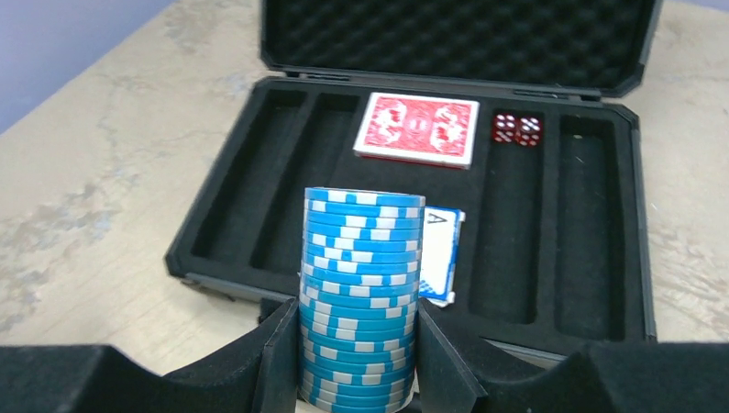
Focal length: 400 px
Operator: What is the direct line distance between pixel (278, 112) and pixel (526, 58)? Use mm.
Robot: 232 mm.
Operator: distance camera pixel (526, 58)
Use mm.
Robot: 341 mm.
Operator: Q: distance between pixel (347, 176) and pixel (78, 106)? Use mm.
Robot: 401 mm.
